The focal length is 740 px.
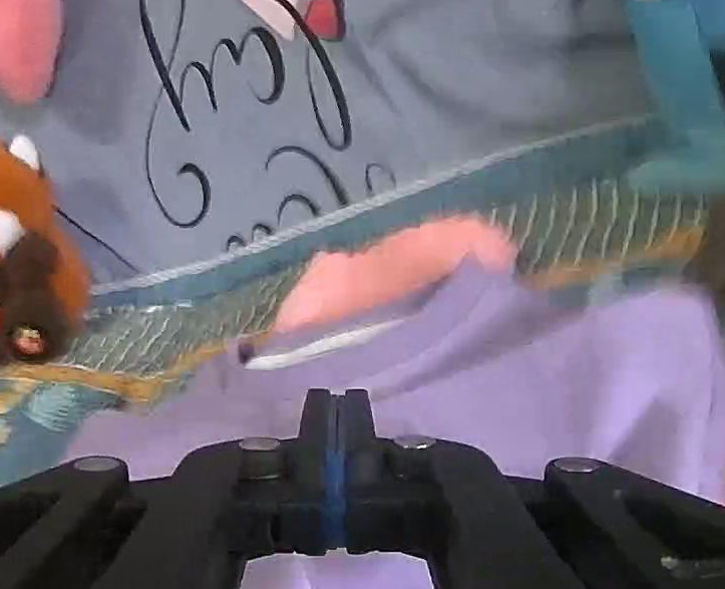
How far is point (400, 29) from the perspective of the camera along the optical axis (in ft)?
2.011

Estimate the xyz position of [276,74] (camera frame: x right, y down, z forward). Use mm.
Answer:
(-79, -201, 664)

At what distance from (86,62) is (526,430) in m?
0.638

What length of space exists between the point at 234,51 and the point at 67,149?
237mm

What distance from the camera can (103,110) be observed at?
737mm

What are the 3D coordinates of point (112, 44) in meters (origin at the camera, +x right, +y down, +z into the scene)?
(-0.258, -0.255, 0.710)

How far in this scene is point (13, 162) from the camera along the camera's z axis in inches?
25.72

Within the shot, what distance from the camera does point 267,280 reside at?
0.649 m

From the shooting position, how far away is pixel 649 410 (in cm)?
26.8

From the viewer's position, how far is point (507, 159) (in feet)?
1.981

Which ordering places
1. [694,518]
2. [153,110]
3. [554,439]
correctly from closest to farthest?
[694,518] < [554,439] < [153,110]

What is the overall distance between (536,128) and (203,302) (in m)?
0.346

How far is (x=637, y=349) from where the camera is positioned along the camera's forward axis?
0.917 ft

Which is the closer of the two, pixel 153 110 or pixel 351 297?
pixel 351 297

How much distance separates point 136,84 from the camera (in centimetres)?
71.6

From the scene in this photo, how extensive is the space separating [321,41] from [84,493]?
0.611 m

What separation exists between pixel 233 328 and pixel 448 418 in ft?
1.011

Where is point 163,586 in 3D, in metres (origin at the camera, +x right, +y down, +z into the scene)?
(-0.018, 0.027, 0.064)

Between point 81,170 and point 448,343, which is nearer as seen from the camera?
point 448,343

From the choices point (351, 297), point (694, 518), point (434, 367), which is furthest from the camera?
point (351, 297)

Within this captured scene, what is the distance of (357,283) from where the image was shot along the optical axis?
0.449 metres

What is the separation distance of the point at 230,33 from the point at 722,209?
1.555ft

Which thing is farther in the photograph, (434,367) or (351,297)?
(351,297)
